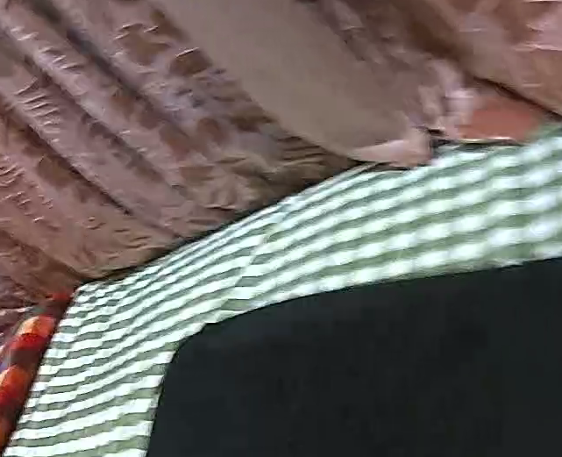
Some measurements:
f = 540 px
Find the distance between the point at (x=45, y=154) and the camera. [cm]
66.2 cm.
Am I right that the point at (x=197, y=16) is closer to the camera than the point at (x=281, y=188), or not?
Yes.
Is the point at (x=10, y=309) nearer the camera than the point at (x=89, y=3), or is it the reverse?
The point at (x=89, y=3).
